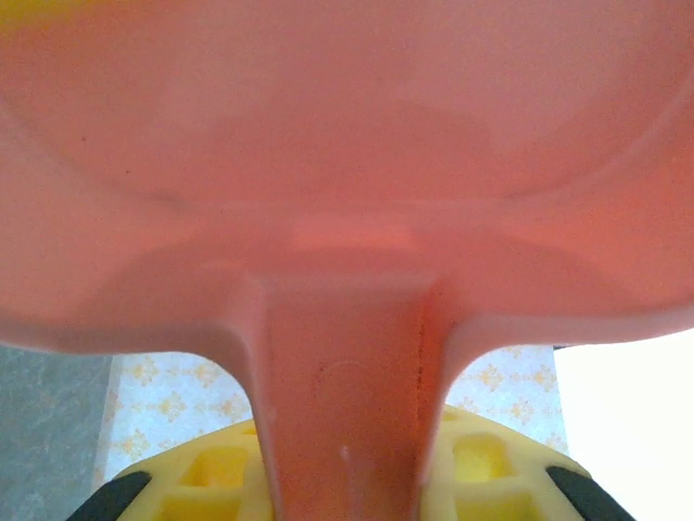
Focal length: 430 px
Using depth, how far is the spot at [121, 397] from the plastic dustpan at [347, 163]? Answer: 94.5 centimetres
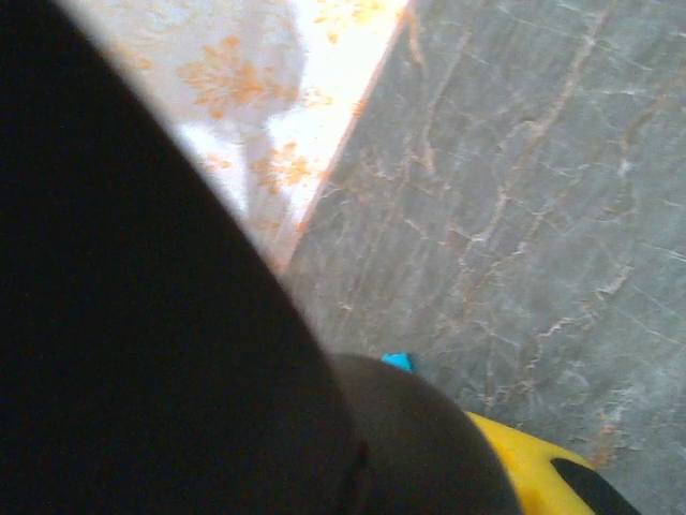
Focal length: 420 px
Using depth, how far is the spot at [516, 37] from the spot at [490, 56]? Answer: 1.5 centimetres
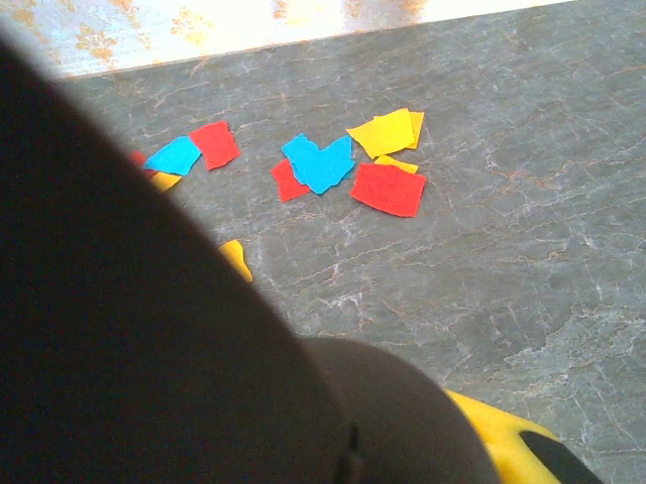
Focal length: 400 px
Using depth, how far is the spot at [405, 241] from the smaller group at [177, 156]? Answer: 26.8 centimetres
